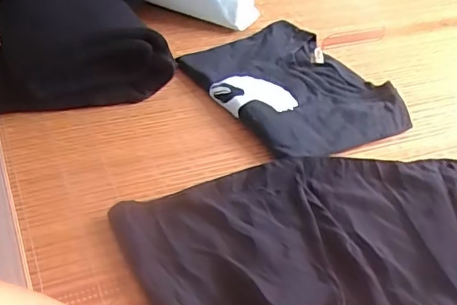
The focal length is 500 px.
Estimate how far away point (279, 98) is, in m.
0.79
